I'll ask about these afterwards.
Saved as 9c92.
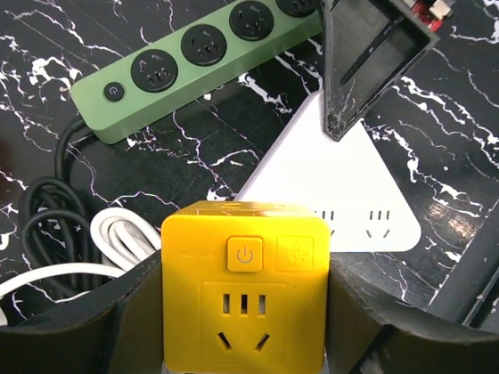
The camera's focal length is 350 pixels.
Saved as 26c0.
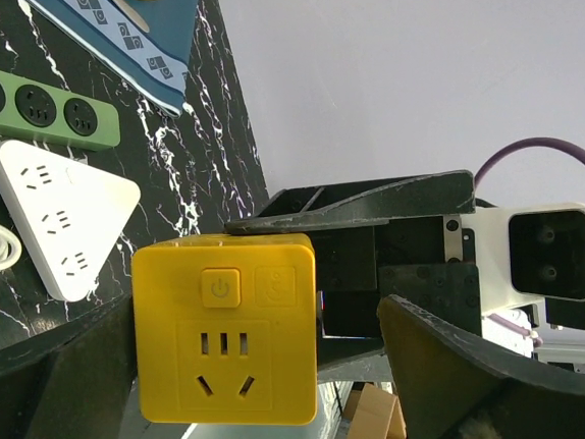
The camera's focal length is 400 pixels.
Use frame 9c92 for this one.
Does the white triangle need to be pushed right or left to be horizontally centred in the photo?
Left.
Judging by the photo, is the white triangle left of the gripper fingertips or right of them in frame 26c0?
Left.
